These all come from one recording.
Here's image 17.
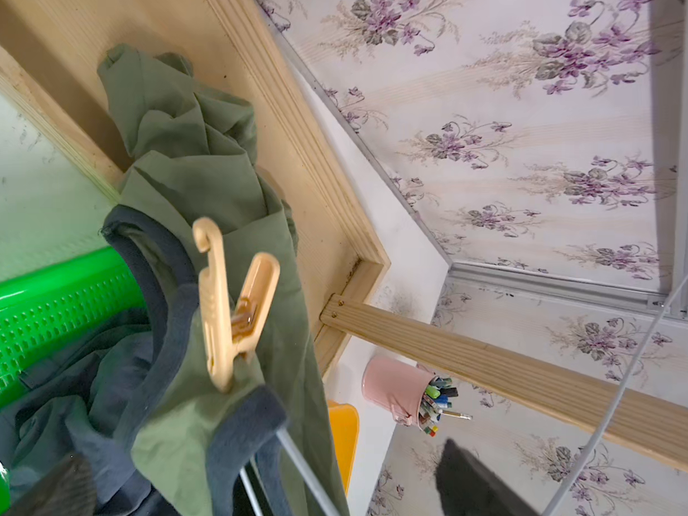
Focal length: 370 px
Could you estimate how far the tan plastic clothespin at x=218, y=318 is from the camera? About 146mm
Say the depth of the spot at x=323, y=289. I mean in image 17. About 604mm
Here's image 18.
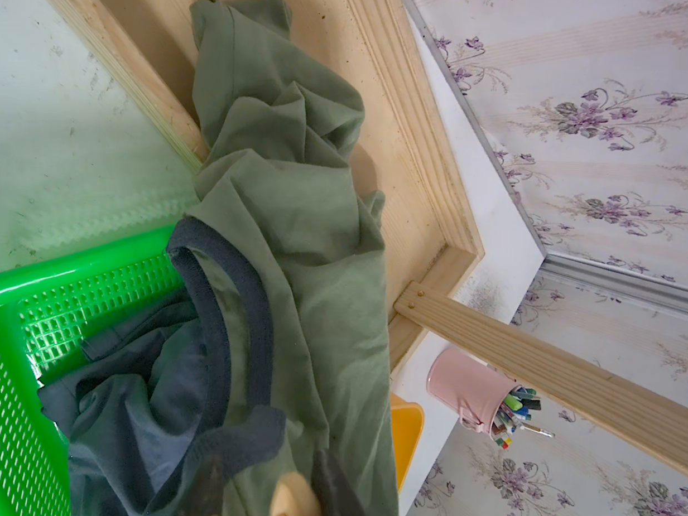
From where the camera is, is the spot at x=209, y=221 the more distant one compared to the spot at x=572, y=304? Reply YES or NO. NO
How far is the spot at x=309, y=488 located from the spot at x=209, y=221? About 156mm
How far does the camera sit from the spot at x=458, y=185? About 507mm
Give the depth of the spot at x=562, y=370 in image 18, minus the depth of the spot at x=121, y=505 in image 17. 173mm
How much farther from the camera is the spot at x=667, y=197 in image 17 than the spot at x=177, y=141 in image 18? 326mm
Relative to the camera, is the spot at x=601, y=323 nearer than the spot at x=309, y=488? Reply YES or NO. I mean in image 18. NO
